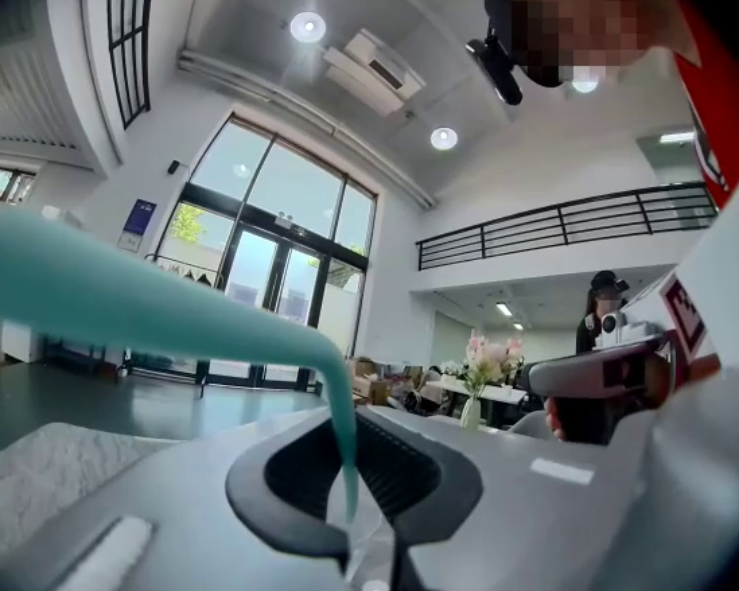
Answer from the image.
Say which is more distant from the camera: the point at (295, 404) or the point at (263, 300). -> Farther: the point at (263, 300)
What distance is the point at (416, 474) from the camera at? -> 0.08 metres, roughly.
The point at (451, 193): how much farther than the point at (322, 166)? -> Depth difference is 0.92 metres.
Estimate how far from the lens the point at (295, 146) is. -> Maybe 3.37 metres.
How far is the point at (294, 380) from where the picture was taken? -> It's about 3.04 metres away.
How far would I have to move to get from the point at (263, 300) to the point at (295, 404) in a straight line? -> Approximately 1.61 metres.
